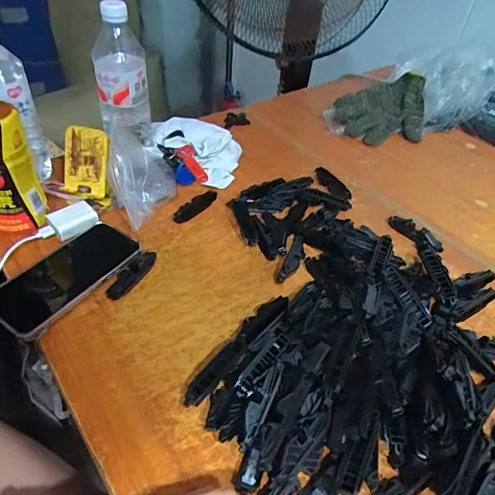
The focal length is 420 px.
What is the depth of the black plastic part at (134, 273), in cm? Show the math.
Edges: (154, 251), (108, 298)
Physical span ≈ 7.7 cm
Span in pixels = sqrt((154 - 108)^2 + (298 - 251)^2) = 66 px
Distance = focal length * physical span / span in pixels = 420 * 7.7 / 66 = 49.0 cm
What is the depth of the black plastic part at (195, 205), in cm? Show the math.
Edges: (173, 221), (216, 192)
Physical span ≈ 7.4 cm
Span in pixels = sqrt((216 - 173)^2 + (221 - 192)^2) = 52 px
Distance = focal length * physical span / span in pixels = 420 * 7.4 / 52 = 59.8 cm
